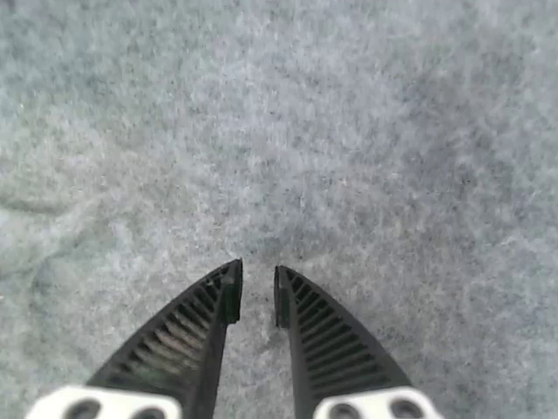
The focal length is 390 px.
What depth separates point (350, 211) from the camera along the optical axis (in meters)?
0.161

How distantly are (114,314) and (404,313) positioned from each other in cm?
11.6

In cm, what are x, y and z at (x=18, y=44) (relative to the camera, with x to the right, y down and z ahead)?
(-10.9, -7.0, 16.8)

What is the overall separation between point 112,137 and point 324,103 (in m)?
0.090

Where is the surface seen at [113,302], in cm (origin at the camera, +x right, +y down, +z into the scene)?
(-6.5, 3.8, 16.0)

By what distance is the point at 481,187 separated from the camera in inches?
6.28

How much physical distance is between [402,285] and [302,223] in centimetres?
4.6

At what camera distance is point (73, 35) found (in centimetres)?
16.8

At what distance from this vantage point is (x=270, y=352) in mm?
158

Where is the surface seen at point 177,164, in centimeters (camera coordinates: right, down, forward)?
(-4.1, -1.8, 16.3)

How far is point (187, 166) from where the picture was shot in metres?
0.163

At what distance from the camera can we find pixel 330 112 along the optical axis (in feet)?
0.536

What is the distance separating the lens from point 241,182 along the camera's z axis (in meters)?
0.162

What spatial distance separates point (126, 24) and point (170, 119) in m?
0.045

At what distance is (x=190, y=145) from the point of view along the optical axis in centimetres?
16.4

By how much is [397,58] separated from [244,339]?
0.131 m

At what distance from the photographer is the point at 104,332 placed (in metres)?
0.158

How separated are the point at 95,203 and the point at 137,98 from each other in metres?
0.047
